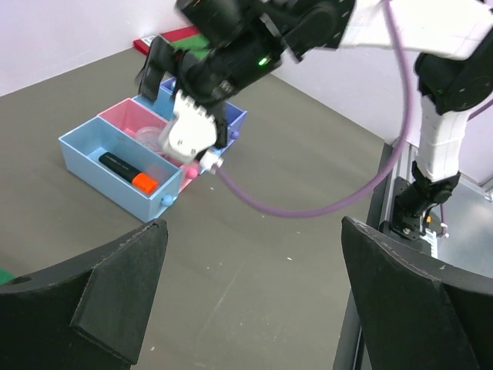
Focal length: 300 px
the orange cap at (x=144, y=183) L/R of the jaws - Left
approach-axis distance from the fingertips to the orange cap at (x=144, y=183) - 9 in
